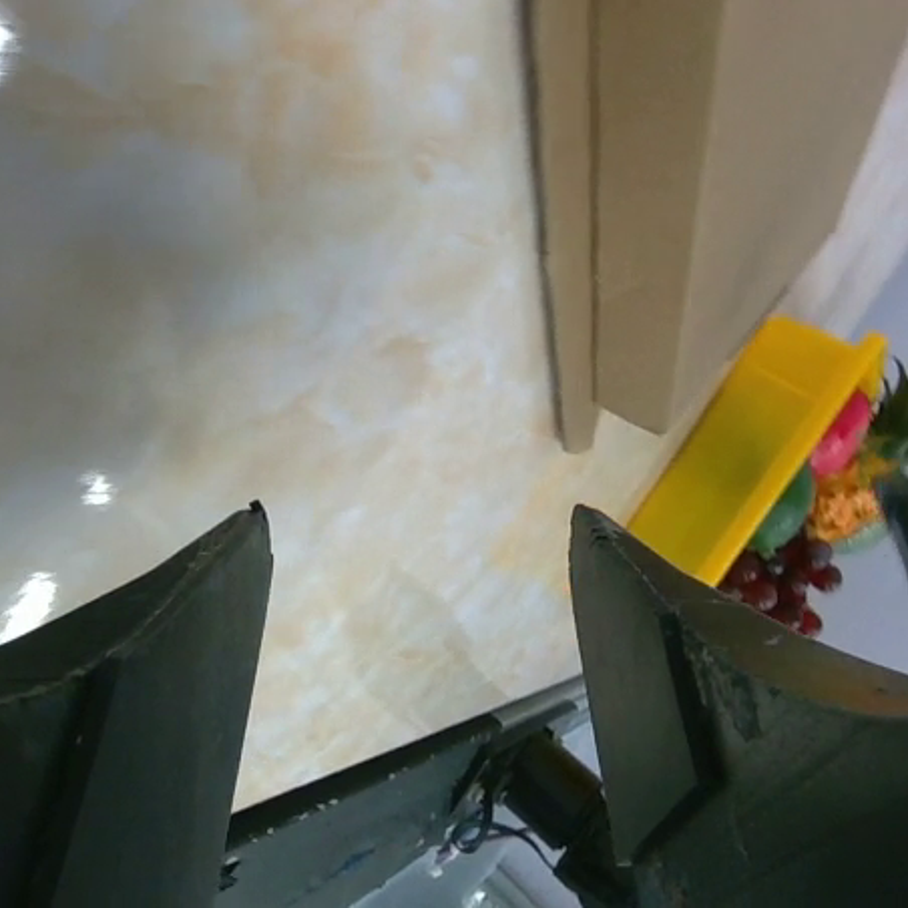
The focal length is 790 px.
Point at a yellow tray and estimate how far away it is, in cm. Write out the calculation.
Pixel: (796, 374)
Opposite edges: (714, 400), (798, 466)
Apparent size = sqrt((798 - 714)**2 + (466 - 400)**2) = 107 px
Real size ~ 6.3 cm
Depth = focal length * real size / apparent size = 790 * 6.3 / 107 = 46.5 cm
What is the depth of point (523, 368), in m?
0.26
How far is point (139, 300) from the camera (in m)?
0.14
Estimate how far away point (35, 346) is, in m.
0.12
